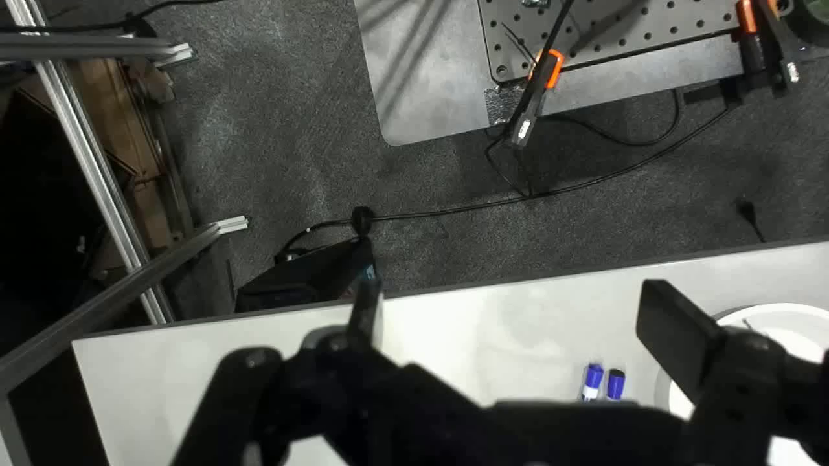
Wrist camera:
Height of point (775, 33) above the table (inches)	1.6
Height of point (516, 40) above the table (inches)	0.7
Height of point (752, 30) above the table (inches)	0.8
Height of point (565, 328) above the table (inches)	0.0
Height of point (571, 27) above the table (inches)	0.7
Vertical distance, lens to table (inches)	23.5
